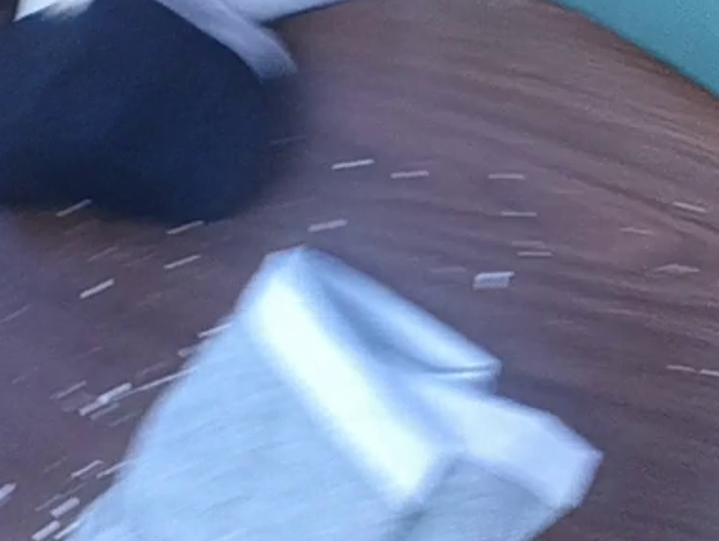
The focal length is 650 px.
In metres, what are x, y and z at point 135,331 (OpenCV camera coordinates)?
(-0.083, 0.022, 0.229)

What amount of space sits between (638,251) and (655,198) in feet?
0.074

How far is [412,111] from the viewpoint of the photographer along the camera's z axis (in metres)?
0.241

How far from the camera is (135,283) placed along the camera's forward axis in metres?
0.235

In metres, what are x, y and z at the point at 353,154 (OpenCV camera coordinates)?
(-0.002, -0.043, 0.239)

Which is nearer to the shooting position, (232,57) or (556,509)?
(556,509)

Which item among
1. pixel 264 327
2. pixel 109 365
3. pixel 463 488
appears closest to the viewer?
pixel 463 488

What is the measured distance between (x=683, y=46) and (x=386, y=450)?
7.21 inches

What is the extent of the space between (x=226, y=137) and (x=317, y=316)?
6.8 centimetres

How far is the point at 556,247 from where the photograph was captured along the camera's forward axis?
217 millimetres

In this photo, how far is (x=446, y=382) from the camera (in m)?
0.195

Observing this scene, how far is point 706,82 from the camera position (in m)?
0.221

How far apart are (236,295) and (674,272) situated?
0.156 metres

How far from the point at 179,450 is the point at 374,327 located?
73 millimetres

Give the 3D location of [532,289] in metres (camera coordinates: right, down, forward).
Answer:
(0.058, 0.006, 0.214)

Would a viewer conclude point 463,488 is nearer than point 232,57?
Yes

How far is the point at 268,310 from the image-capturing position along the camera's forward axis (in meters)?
0.198

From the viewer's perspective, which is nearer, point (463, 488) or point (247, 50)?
point (463, 488)

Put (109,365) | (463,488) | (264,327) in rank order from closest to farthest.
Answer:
(463,488)
(264,327)
(109,365)

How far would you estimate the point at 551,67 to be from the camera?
24.0cm

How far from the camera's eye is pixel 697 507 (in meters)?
0.183

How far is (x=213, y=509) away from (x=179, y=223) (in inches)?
4.28

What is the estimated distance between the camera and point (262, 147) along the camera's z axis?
0.710 ft
